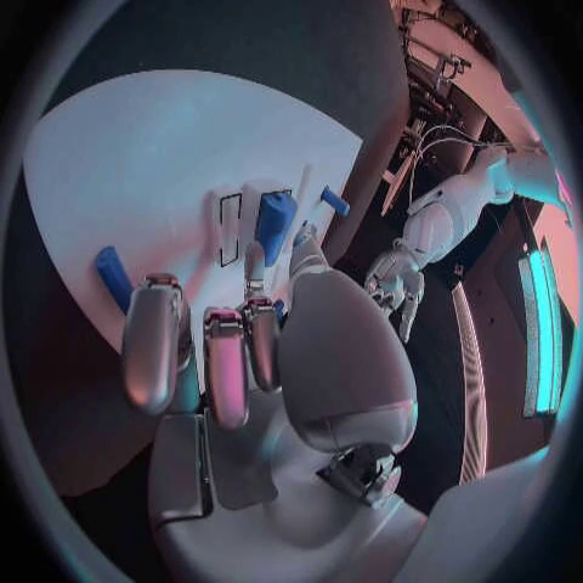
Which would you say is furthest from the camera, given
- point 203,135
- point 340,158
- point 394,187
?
point 394,187

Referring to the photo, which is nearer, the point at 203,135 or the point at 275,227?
the point at 203,135

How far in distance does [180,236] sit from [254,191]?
0.06 metres

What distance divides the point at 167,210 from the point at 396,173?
1686 mm

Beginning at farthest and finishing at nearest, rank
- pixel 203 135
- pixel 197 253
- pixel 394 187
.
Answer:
1. pixel 394 187
2. pixel 197 253
3. pixel 203 135

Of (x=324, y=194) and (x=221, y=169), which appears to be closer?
(x=221, y=169)

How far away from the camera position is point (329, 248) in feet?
1.54

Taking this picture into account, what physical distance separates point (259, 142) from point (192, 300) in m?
0.13

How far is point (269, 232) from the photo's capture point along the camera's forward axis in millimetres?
139

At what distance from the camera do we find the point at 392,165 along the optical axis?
112.9cm

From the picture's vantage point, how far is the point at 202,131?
73 millimetres

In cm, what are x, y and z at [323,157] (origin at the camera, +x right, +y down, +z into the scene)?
(4.7, -13.9, 18.2)

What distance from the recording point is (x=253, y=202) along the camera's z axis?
0.406 ft

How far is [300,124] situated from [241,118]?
68 millimetres

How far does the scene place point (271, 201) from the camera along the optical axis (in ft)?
0.40

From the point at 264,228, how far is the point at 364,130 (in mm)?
265

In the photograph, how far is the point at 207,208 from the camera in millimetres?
108

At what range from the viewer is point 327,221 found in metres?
0.32

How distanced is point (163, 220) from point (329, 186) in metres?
0.23

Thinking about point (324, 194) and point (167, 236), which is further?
point (324, 194)

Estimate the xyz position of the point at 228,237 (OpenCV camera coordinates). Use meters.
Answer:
(-0.050, -0.036, 0.130)

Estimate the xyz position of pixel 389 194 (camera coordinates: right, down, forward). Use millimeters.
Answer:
(961, -727, 1270)

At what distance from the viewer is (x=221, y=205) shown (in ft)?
0.34
